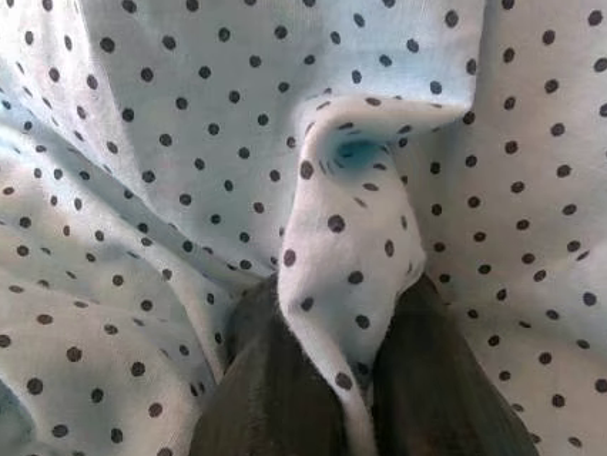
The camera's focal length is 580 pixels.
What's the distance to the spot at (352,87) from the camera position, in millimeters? Somewhere near 81 millimeters.
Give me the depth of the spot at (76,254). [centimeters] About 9.3 centimeters from the camera.
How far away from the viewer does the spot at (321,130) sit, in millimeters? 68 millimeters or so.
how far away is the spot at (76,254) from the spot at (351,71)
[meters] Somewhere around 0.052 meters.
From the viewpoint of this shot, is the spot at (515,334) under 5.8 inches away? yes
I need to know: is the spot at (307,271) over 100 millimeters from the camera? no
